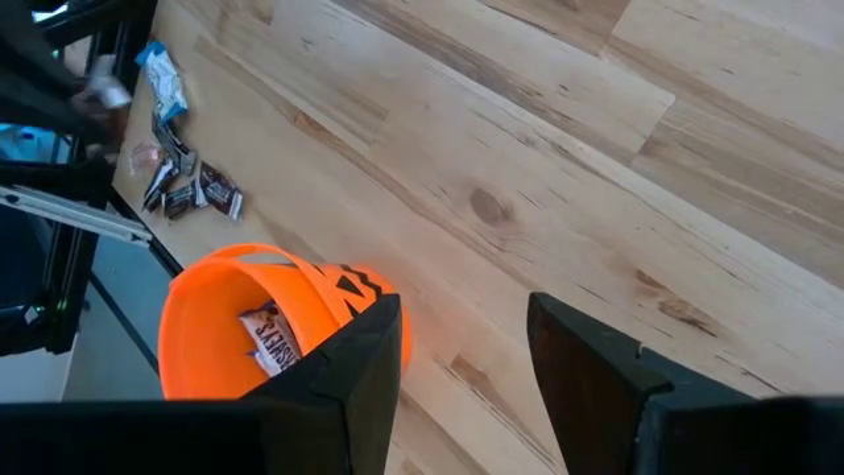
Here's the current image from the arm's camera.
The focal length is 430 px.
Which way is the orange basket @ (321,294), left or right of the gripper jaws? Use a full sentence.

The orange basket @ (321,294) is positioned to the gripper's left.

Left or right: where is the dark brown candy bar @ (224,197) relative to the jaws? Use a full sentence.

With respect to the fingers, the dark brown candy bar @ (224,197) is located on the left.

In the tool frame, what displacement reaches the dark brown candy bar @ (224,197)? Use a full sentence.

The TCP reaches the dark brown candy bar @ (224,197) after a tool-frame translation of 209 mm to the left, 52 mm down and 302 mm forward.

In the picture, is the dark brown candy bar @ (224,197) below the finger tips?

No.

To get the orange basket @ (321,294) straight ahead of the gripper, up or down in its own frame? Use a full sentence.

For pointing at the orange basket @ (321,294), the required vertical shift in the end effector's frame is down.

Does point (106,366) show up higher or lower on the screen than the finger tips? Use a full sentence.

In the picture, point (106,366) appears lower than the finger tips.

